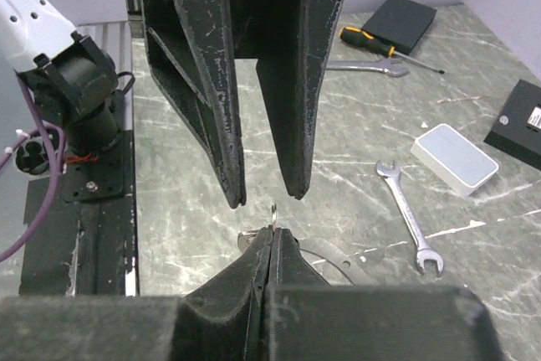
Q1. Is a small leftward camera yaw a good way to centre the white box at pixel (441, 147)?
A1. no

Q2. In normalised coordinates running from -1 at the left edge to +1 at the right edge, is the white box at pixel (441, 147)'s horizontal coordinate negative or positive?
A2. positive

